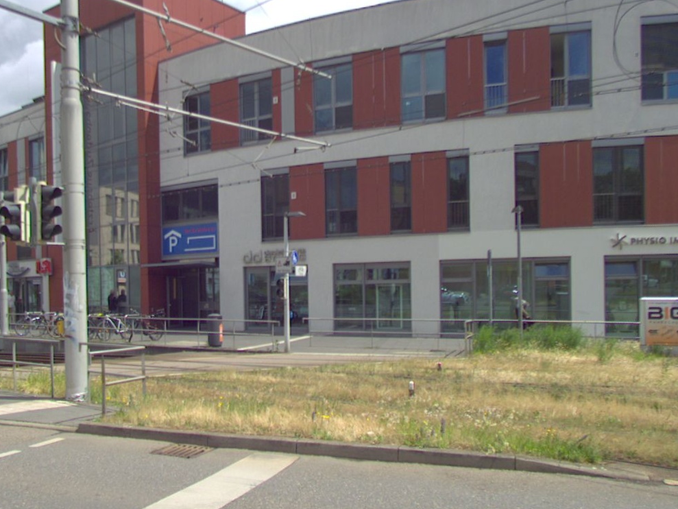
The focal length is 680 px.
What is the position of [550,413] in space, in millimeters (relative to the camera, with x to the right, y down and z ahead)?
(2643, 1999, 9320)

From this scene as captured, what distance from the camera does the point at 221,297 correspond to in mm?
29083

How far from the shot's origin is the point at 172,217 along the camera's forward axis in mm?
31083

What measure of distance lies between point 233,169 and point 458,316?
1085 cm

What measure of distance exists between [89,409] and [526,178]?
1995 cm

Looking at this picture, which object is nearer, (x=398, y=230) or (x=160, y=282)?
(x=398, y=230)

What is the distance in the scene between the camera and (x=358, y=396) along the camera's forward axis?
36.1ft

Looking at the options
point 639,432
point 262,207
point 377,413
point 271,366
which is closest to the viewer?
point 639,432

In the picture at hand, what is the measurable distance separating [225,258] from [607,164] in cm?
1460

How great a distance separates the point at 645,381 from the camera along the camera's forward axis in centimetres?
1339

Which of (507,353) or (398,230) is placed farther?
(398,230)

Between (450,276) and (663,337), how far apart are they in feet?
28.2

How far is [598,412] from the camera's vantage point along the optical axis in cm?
912

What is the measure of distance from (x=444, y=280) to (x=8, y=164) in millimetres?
26721

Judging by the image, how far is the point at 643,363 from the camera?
1675cm

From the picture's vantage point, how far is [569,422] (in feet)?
29.4

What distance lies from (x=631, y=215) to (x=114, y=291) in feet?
70.8

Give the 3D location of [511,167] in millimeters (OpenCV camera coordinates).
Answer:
(5892, -2953, 25919)

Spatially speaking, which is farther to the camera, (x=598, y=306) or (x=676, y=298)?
(x=598, y=306)

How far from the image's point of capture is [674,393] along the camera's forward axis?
1168cm

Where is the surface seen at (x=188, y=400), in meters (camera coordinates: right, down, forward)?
(-2.24, 2.13, 9.94)

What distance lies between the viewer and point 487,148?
2610cm

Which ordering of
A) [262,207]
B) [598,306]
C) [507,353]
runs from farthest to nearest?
[262,207] > [598,306] > [507,353]
